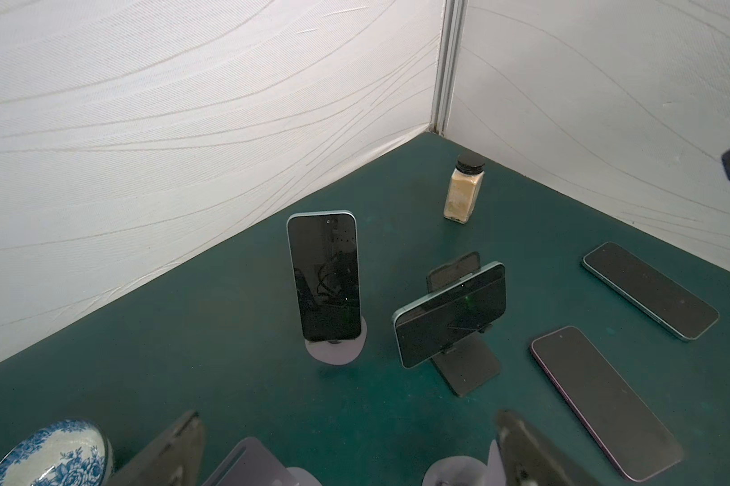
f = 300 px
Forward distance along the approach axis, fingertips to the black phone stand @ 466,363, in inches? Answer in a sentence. In the gripper's forward direction, the gap from the tips to the black phone stand @ 466,363 measures 8.4 in.
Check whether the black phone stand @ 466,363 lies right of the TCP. yes
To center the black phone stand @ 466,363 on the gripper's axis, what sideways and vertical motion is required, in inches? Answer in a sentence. In the gripper's own frame, pointing the fingers straight at the black phone stand @ 466,363 calls for a shift of 5.9 in to the right and 7.4 in down.
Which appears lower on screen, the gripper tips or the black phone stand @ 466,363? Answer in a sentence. The gripper tips are lower in the shot.
